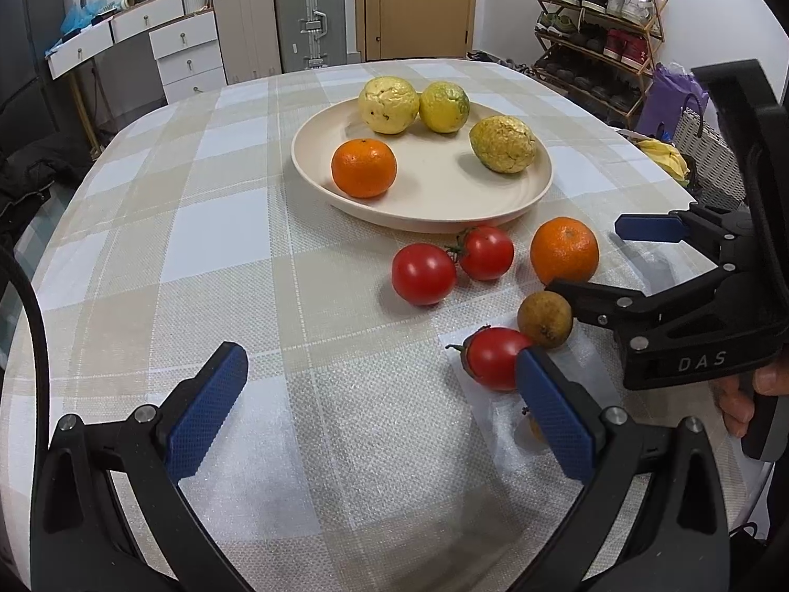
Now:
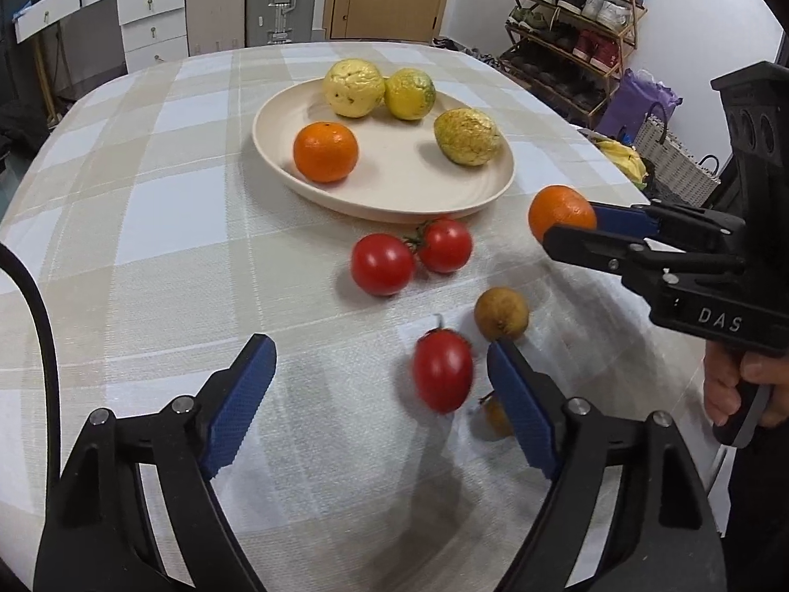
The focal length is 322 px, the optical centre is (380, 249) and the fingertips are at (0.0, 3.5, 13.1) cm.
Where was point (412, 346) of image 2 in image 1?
[455, 355]
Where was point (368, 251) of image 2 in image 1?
[409, 262]
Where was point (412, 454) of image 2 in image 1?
[454, 465]
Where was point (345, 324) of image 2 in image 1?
[387, 335]
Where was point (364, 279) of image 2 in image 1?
[405, 289]
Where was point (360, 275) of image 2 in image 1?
[401, 285]
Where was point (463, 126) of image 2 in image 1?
[498, 133]
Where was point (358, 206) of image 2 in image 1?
[399, 218]
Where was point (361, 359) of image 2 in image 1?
[403, 369]
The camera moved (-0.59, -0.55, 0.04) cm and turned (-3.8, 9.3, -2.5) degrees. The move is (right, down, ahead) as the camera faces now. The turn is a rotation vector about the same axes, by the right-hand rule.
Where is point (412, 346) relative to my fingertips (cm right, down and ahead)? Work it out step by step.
Same point in image 1: (455, 355)
Lens distortion: too large to triangulate
Depth by eye ≈ 15.2 cm
Right of the camera ≈ 1.6 cm
Down from the camera ≈ 4.7 cm
Offset = (right, down, depth) - fingertips = (1.6, 4.7, 15.2) - (0.0, 3.5, 13.1) = (1.6, 1.2, 2.1) cm
If I closed now, would that point be between the fingertips? no
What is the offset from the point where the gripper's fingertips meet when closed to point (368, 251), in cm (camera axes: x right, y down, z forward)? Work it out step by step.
Same point in image 1: (409, 262)
Lens distortion: small
With the camera's turn undone = (409, 262) rotated by (3.8, -9.3, 2.5) degrees = (356, 241)
Shift in x = 356 - 368 = -12 px
Pixels from centre = 356 - 380 = -24 px
Depth = (focal length · move right - pixels from centre · move ahead) / shift = (322 · (-0.59) - (-24) · 0.04) / (-12) = (-189.98 - (-0.96)) / (-12) = -189.02 / (-12) = 15.8 cm
Right of the camera = (x - centre x) · depth / focal length = (368 - 380) · 15.8 / 322 = -0.6 cm
Down from the camera = (y - centre y) · depth / focal length = (251 - 249) · 15.8 / 322 = 0.1 cm
Offset = (right, down, depth) - fingertips = (-0.6, 0.1, 15.8) - (0.0, 3.5, 13.1) = (-0.6, -3.4, 2.7) cm
If I closed now, would that point be between the fingertips? no
